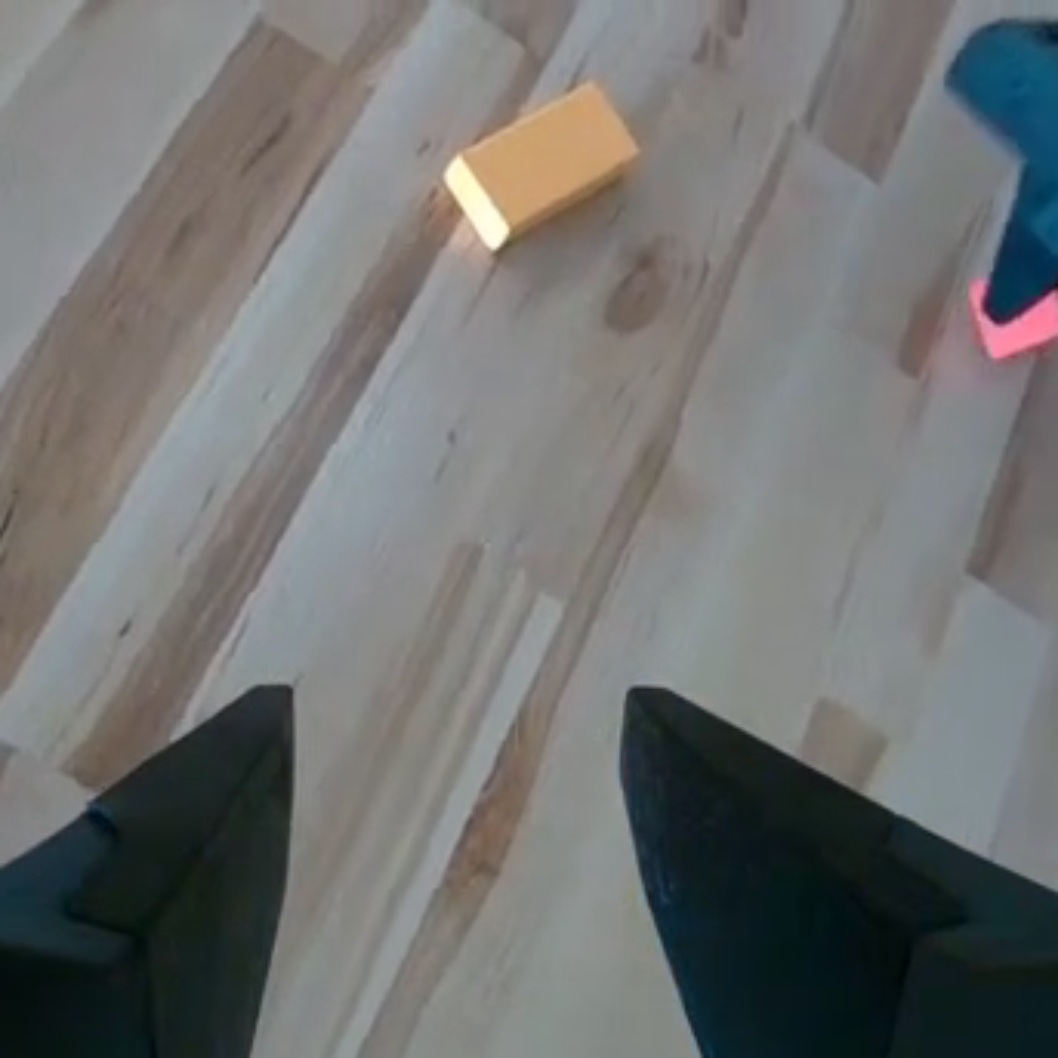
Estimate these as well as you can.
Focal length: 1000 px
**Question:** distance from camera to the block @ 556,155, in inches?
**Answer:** Close to 12.5 inches.

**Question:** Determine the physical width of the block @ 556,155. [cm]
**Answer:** About 3.2 centimeters.

